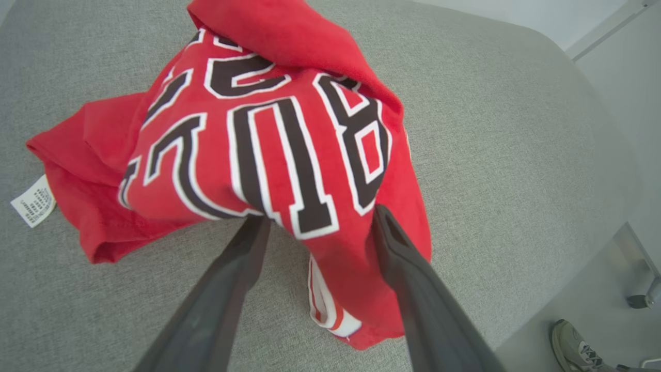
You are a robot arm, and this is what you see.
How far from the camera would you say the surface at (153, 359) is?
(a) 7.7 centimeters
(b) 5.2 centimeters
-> b
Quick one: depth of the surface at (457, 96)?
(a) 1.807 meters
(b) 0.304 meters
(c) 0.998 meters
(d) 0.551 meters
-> b
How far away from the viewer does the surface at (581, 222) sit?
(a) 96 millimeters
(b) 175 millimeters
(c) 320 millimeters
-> c
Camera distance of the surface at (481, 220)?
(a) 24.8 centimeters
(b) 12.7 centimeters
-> a
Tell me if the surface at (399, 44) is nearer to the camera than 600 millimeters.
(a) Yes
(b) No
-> a
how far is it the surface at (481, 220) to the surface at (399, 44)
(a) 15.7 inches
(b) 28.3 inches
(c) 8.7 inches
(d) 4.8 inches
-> c
